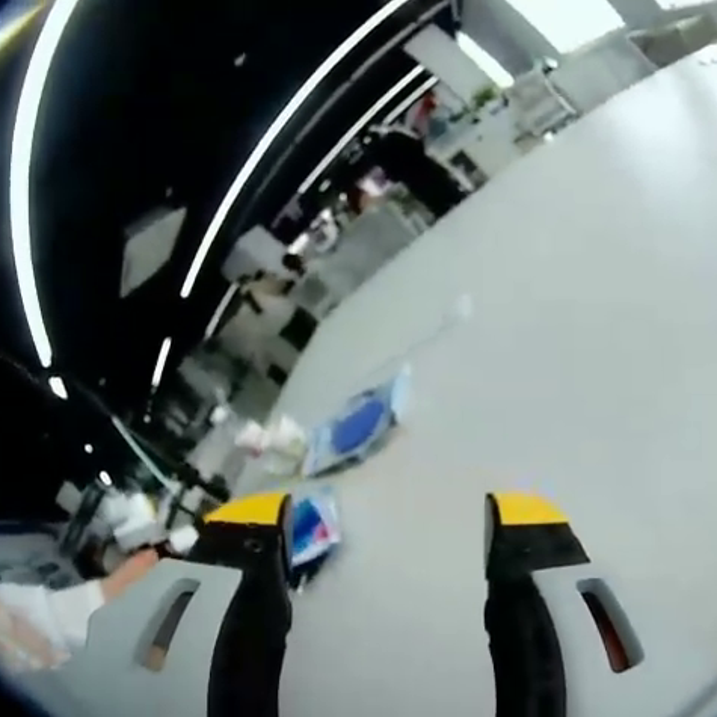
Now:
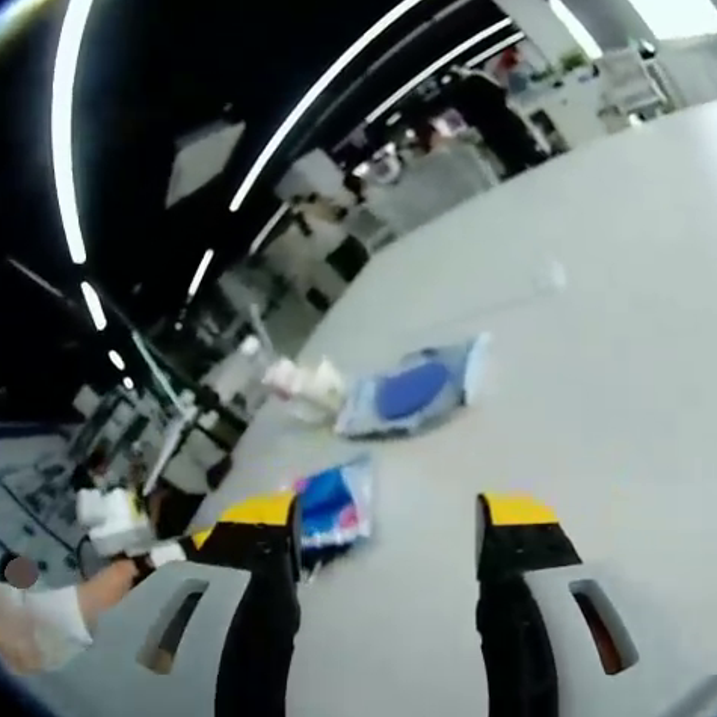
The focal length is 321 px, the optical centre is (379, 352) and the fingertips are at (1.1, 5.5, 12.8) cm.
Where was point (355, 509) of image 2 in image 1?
[325, 527]
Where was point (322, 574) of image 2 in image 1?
[307, 586]
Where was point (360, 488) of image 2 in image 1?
[327, 507]
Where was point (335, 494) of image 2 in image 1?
[307, 518]
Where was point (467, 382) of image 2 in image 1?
[394, 408]
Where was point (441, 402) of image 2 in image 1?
[380, 428]
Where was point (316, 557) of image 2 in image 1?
[300, 571]
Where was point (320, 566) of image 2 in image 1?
[306, 579]
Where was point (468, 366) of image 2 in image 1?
[394, 394]
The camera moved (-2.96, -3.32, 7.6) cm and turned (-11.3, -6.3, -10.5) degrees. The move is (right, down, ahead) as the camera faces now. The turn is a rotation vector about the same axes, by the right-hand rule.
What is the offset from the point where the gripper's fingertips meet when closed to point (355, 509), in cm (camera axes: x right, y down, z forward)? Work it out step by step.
Same point in image 1: (325, 527)
Lens distortion: too large to triangulate
Estimated depth ≈ 28.4 cm
Right of the camera ≈ -2.3 cm
Down from the camera ≈ 15.2 cm
From the fingertips = (right, down, depth) - fingertips = (-2.3, 15.2, 28.4) - (1.1, 5.5, 12.8) = (-3.4, 9.7, 15.6) cm
Between the fingers? no
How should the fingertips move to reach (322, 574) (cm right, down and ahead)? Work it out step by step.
Same point in image 1: (307, 586)
Lens distortion: too large to triangulate
Estimated depth ≈ 26.7 cm
Right of the camera ≈ -5.8 cm
Down from the camera ≈ 22.7 cm
From the fingertips = (right, down, depth) - fingertips = (-5.8, 22.7, 26.7) - (1.1, 5.5, 12.8) = (-6.9, 17.2, 13.9) cm
Between the fingers? no
